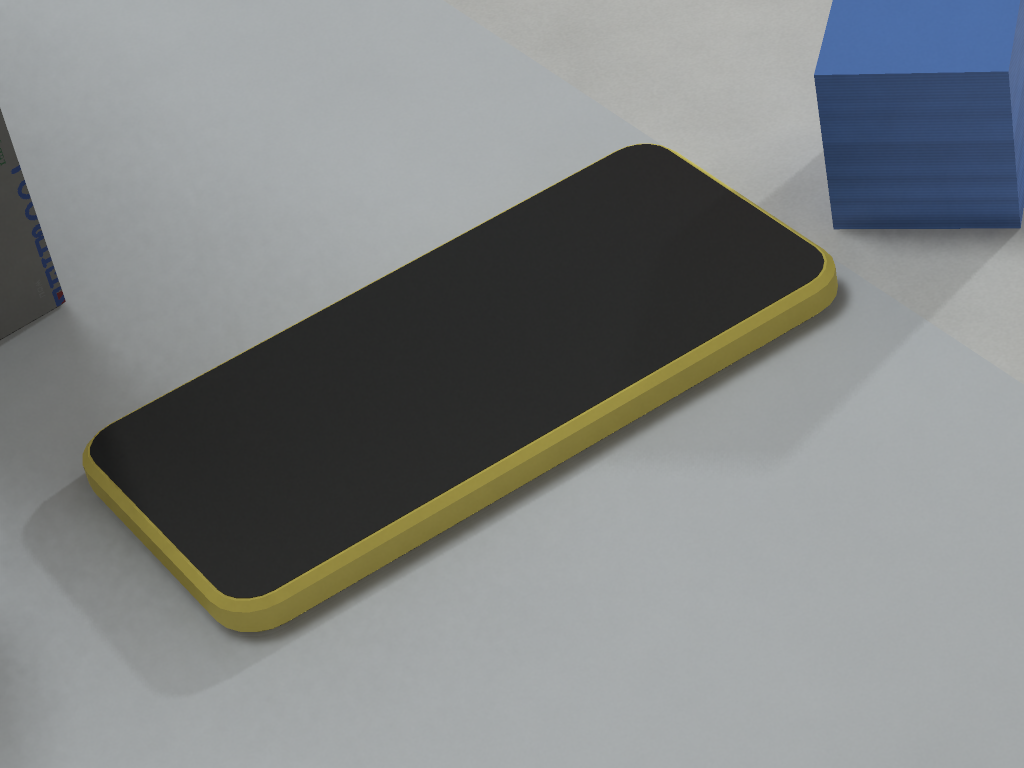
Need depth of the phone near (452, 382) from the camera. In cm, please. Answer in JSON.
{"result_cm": 56.5}

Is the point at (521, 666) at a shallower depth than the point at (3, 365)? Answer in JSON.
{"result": true}

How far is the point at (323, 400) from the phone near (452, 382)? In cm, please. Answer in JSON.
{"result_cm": 2.6}

